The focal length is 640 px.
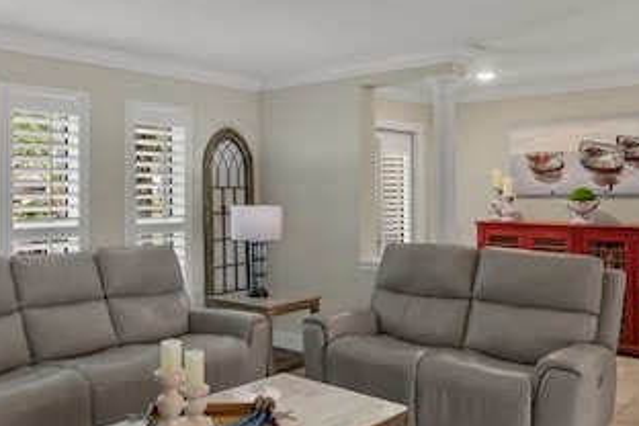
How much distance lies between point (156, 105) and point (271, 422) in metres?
3.14

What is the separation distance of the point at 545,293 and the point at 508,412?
85 cm

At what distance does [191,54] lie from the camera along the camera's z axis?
15.7ft

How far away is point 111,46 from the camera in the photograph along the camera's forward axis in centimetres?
439

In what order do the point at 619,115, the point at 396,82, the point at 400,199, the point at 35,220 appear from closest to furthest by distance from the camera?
the point at 35,220 < the point at 396,82 < the point at 619,115 < the point at 400,199

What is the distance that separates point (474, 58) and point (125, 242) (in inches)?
118

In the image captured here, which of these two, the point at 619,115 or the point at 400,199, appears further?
the point at 400,199

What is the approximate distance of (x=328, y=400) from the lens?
9.55 feet

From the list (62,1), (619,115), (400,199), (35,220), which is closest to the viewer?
(62,1)

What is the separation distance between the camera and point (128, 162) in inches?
186

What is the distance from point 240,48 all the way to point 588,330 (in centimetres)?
283

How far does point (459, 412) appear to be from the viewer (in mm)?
3515

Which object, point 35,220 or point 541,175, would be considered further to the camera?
point 541,175

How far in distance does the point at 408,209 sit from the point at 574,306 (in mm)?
3767

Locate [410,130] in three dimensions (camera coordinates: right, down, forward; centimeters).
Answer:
(96, -93, 742)

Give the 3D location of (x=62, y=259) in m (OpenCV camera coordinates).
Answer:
(-1.57, 0.28, 3.72)

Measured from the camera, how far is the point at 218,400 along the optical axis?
2782 millimetres

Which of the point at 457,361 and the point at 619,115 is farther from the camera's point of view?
the point at 619,115

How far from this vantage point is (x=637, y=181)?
6185 mm

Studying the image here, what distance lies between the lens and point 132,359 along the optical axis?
3.39 m

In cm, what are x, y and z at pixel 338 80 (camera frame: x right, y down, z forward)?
(14, -111, 549)

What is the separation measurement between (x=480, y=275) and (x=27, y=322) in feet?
8.94

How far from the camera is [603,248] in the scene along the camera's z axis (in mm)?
5891
